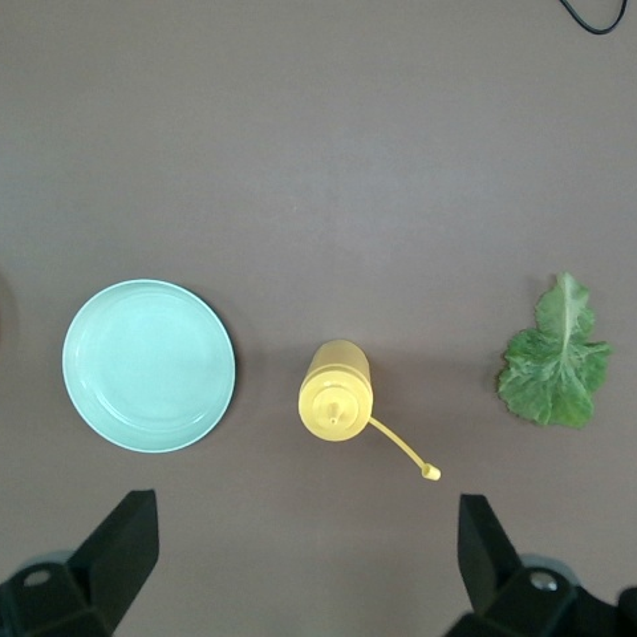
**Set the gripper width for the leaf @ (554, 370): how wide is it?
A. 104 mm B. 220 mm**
A

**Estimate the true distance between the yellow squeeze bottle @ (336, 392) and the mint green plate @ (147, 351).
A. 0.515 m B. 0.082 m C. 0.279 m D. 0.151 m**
C

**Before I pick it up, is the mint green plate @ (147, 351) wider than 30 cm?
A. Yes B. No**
B

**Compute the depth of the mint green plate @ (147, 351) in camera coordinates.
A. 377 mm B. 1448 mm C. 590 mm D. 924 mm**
C

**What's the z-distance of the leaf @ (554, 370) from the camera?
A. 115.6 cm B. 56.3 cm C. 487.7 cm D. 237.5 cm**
B

